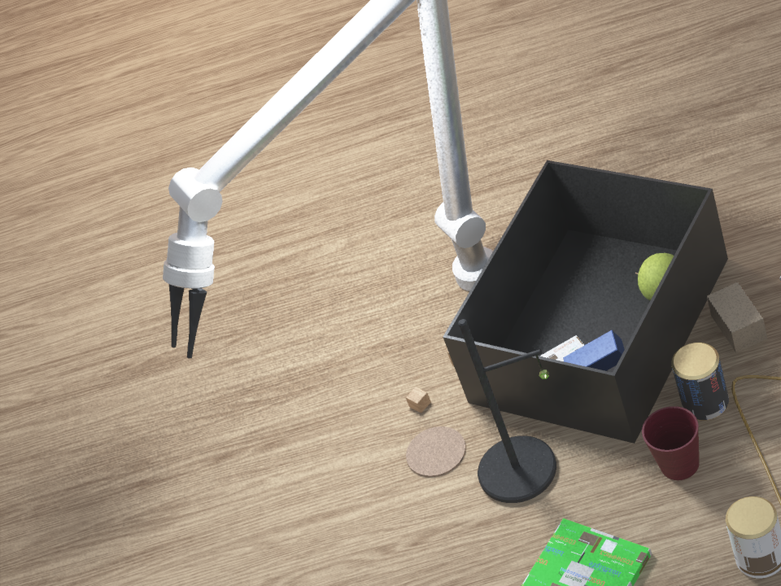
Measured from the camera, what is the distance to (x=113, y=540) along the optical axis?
3378mm

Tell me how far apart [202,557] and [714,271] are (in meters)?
0.96

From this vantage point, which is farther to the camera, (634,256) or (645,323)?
(634,256)

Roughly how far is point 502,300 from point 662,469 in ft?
1.40

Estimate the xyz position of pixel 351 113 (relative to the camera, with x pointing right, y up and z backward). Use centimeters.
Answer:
(-7.4, 34.4, -392.8)

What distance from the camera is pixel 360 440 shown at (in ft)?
11.08

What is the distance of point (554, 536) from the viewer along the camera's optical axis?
10.260ft

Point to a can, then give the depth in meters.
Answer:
[700,380], 3.139 meters

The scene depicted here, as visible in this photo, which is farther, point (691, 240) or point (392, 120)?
point (392, 120)

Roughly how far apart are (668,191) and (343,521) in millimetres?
753

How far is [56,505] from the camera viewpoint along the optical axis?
3463 millimetres

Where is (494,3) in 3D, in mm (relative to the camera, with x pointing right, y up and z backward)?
(204, 569, -4032)

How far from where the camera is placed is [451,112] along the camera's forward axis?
3277 mm

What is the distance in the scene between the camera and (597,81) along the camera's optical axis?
3.80 metres

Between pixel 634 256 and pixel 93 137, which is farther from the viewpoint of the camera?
pixel 93 137

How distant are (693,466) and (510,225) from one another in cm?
51.9

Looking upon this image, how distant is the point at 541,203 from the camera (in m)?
3.45

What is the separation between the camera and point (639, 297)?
341.8 centimetres
